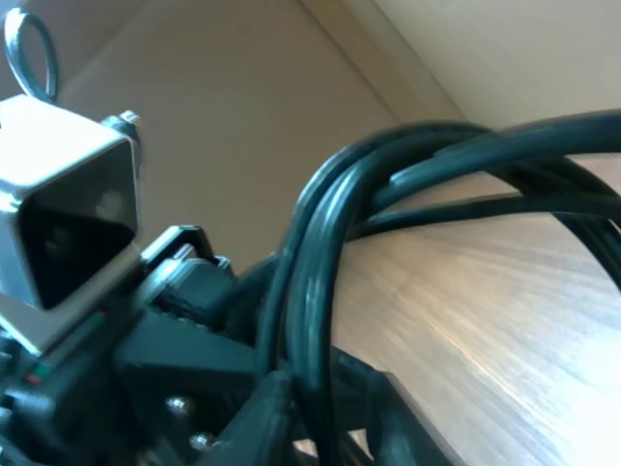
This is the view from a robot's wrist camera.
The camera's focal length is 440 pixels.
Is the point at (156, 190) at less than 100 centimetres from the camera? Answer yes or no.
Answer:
yes
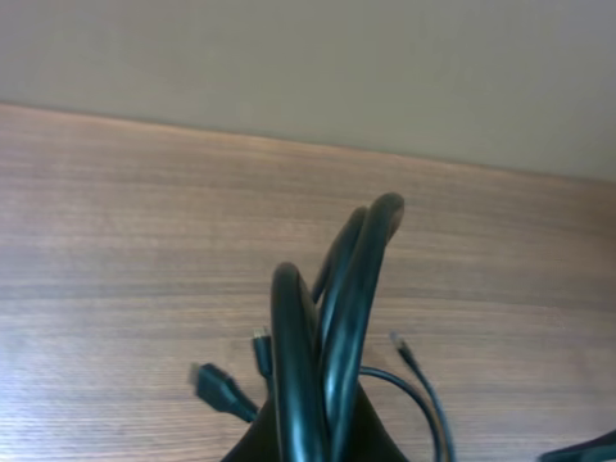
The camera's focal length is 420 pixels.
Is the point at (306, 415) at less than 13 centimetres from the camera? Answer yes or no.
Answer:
yes
